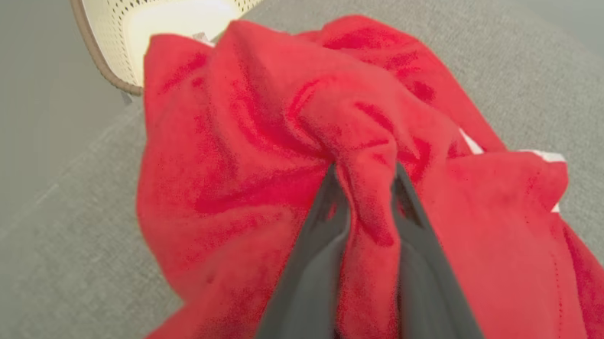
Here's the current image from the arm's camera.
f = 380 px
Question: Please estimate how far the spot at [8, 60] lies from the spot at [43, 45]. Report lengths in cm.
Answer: approx 5 cm

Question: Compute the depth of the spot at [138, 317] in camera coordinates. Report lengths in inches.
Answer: It's roughly 7 in from the lens.

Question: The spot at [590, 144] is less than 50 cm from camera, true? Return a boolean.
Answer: true

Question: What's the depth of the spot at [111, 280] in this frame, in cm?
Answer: Roughly 19 cm.

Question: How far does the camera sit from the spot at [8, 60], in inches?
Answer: Close to 25 in.

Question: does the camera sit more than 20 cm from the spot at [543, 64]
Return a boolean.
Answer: true

